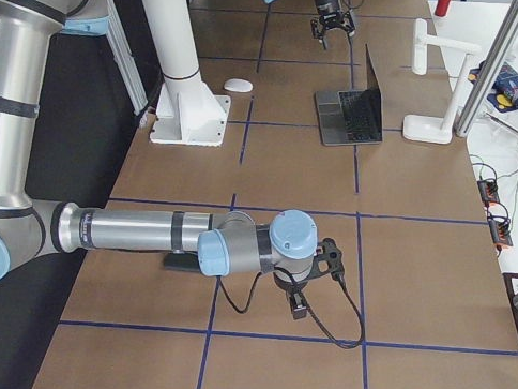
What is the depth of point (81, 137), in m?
1.247
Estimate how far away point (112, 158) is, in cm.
148.7
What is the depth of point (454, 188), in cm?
130.2
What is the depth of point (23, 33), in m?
0.538
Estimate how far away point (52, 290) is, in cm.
117.0
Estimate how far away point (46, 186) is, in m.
1.076
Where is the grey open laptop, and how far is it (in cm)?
(355, 116), 149.9 cm
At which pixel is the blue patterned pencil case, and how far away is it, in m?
(512, 91), 1.714 m
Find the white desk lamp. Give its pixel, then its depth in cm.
(420, 129), 143.8 cm
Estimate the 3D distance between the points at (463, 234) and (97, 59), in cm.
129.5
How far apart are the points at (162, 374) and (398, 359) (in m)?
0.584
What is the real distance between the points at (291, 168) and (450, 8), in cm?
150.4
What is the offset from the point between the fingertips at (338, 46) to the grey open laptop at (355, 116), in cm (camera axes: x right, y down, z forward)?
8.7, 19.1, 16.3
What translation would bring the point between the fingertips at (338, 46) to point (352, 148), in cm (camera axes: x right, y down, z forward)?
5.9, 33.0, 7.1
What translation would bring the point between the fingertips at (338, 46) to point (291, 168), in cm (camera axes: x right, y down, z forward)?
-15.9, 41.0, 1.5
